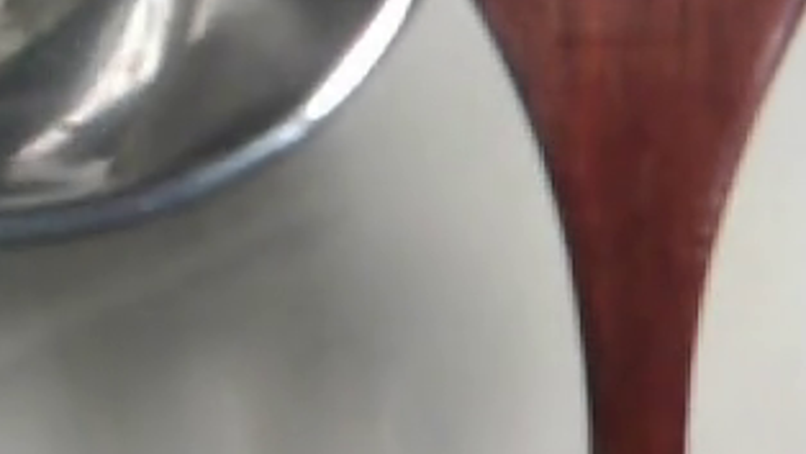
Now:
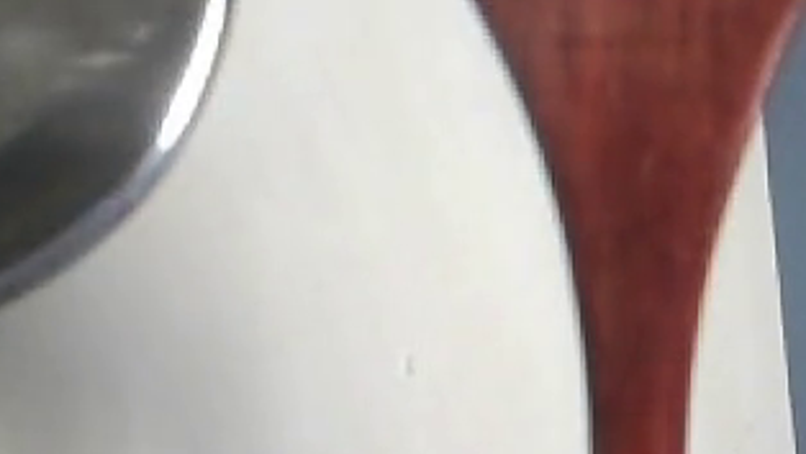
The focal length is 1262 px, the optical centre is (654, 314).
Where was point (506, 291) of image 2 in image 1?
[802, 344]
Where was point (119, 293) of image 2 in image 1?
[390, 272]
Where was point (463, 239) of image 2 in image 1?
[761, 281]
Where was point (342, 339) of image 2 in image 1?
hidden
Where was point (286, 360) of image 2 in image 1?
[550, 372]
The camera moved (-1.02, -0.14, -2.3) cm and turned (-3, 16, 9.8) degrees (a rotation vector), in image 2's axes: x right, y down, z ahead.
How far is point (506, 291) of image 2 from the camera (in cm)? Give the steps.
In image 1: (802, 344)
Lens distortion: small
Corrected for the turn = (802, 344) rotated by (3, -16, -9.8) degrees = (446, 282)
Shift in x = 446 - 506 = -60 px
Pixels from centre = 446 - 654 = -208 px
Depth = (focal length * move right - pixels from centre * move ahead) / shift = (1262 * (-1.02) - (-208) * (-2.3)) / (-60) = (-1287.24 - 478.4) / (-60) = -1765.64 / (-60) = 29.4 cm
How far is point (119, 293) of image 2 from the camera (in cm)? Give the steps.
In image 1: (390, 272)
Lens distortion: small
Corrected for the turn = (390, 272) rotated by (3, -16, -9.8) degrees = (-21, 281)
Shift in x = -21 - 119 = -140 px
Pixels from centre = -21 - 654 = -675 px
Depth = (focal length * move right - pixels from centre * move ahead) / shift = (1262 * (-1.02) - (-675) * (-2.3)) / (-140) = (-1287.24 - 1552.5) / (-140) = -2839.74 / (-140) = 20.3 cm
